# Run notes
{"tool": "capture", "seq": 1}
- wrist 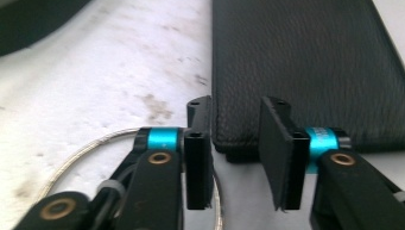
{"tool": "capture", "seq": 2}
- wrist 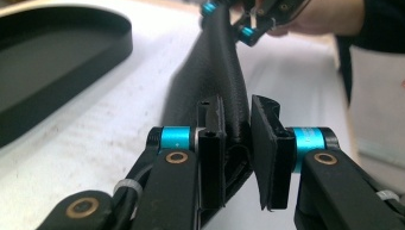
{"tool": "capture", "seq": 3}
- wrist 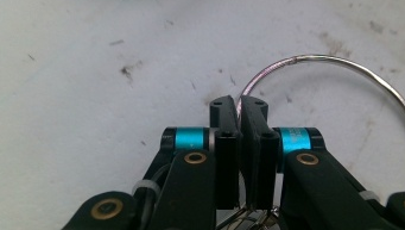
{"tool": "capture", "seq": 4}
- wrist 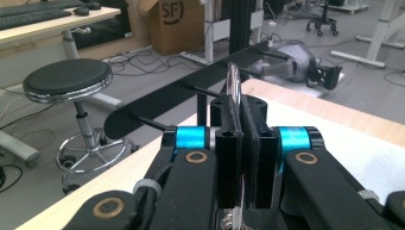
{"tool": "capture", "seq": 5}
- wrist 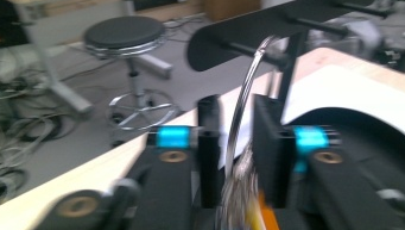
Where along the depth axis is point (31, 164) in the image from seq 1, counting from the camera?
0.138 m

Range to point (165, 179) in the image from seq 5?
0.065 m

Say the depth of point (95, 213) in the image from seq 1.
0.060 m

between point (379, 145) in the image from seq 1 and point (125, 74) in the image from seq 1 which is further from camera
point (125, 74) in the image from seq 1

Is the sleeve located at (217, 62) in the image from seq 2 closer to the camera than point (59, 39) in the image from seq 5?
yes

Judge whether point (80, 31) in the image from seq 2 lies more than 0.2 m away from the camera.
yes

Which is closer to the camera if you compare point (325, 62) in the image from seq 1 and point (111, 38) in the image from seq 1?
point (325, 62) in the image from seq 1

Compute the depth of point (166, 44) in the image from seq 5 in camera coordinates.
2.157 m

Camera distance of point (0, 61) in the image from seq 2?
0.304 m

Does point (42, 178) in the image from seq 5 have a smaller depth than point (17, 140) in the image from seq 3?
no

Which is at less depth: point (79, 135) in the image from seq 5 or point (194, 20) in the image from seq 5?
point (79, 135) in the image from seq 5

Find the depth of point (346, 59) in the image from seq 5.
0.546 m

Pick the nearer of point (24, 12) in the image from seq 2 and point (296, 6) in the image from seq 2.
point (296, 6) in the image from seq 2

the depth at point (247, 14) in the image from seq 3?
0.156 m

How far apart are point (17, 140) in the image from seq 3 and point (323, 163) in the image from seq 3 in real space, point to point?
0.138 m

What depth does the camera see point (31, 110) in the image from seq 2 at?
0.220 m

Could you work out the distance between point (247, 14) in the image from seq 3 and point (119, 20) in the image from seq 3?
0.079 m

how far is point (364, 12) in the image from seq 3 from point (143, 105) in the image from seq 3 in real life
0.141 m

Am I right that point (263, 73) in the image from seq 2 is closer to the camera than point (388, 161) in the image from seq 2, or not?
yes

